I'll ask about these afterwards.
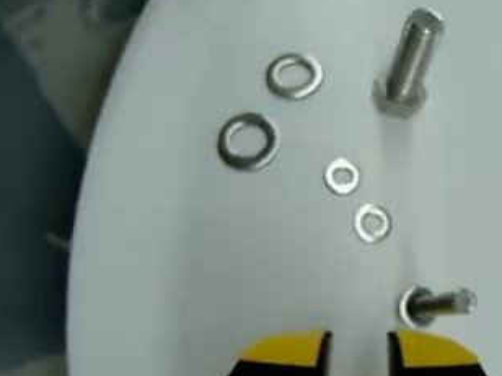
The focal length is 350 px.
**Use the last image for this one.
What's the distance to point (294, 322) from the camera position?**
15.4 cm

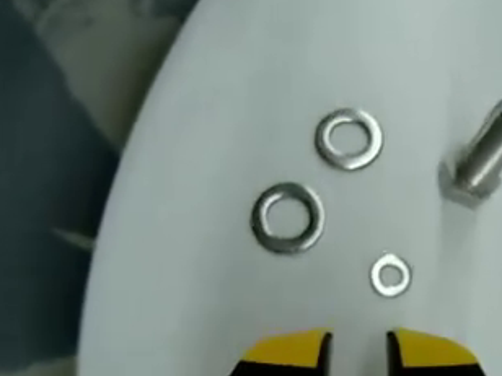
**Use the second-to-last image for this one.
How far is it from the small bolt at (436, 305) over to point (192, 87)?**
18.6 cm

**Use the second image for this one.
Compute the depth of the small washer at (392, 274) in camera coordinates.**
14.3 cm

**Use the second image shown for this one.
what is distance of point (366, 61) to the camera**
19.1 cm

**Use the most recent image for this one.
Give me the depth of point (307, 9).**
22.1 cm

